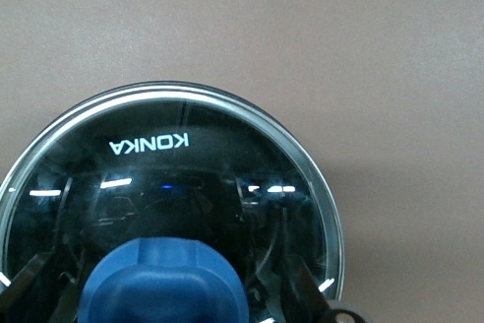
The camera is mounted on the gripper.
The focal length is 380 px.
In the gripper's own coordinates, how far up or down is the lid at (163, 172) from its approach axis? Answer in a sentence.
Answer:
It's 4 cm up.
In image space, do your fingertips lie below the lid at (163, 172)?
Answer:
Yes.
